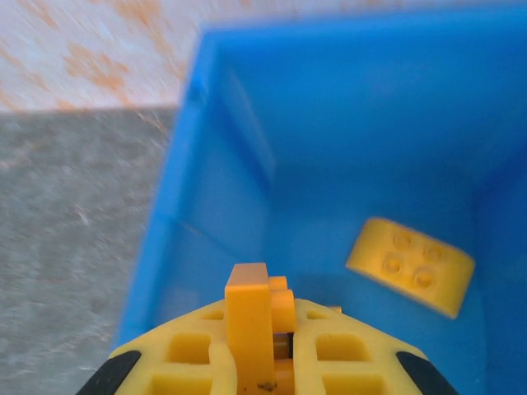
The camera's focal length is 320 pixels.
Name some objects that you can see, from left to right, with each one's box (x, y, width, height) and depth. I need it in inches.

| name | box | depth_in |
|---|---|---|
| blue plastic bin | [117, 7, 410, 388] | 7.5 |
| yellow toy brick | [347, 218, 127, 100] | 6.5 |

